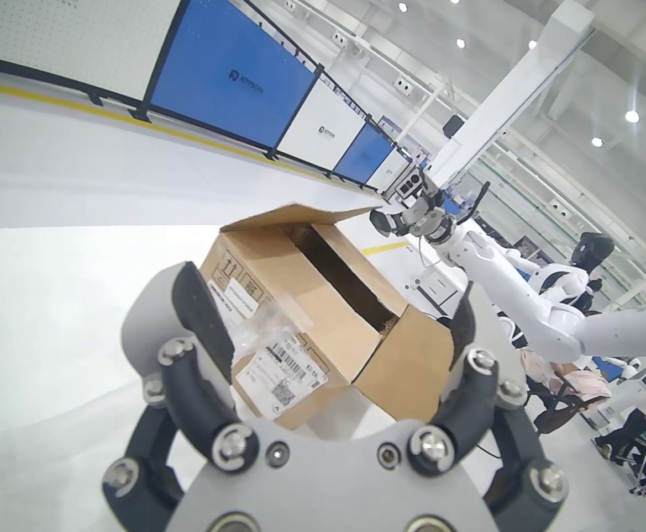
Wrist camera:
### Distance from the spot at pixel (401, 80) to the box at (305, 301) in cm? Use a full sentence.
Between the box at (305, 301) and the spot at pixel (401, 80), the distance is 714cm.

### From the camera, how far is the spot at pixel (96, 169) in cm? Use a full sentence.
In this image, the depth of the spot at pixel (96, 169) is roughly 137cm.

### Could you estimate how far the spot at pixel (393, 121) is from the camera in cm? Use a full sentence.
The picture puts the spot at pixel (393, 121) at a depth of 602cm.

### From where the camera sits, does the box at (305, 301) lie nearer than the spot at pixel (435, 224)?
yes

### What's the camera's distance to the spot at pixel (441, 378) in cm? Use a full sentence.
The z-distance from the camera to the spot at pixel (441, 378) is 33cm.

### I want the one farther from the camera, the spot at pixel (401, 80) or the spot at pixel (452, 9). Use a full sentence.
Comparing the spot at pixel (452, 9) and the spot at pixel (401, 80), the more distant object is the spot at pixel (401, 80).

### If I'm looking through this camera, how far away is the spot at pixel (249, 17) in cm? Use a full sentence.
The estimated depth of the spot at pixel (249, 17) from the camera is 192cm.

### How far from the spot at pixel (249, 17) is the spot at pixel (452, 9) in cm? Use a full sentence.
The actual distance between the spot at pixel (452, 9) and the spot at pixel (249, 17) is close to 501cm.

